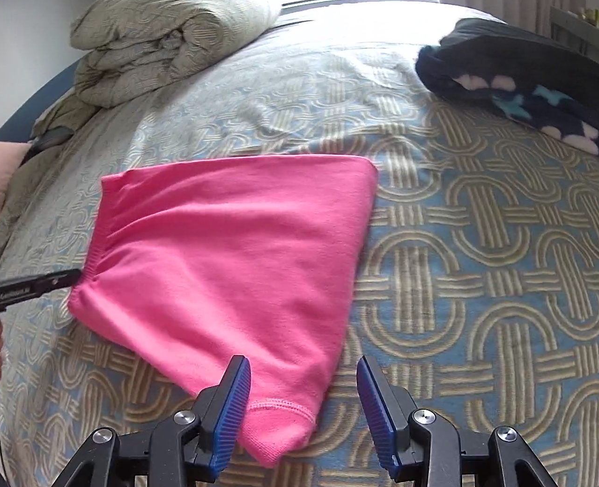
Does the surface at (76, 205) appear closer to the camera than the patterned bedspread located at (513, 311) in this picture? No
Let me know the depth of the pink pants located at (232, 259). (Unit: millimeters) 180 millimeters
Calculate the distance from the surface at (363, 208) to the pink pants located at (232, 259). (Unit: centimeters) 9.0 centimeters
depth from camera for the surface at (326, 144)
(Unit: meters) 0.267 meters
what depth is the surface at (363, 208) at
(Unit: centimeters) 18.5 centimeters
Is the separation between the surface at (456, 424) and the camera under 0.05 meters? No
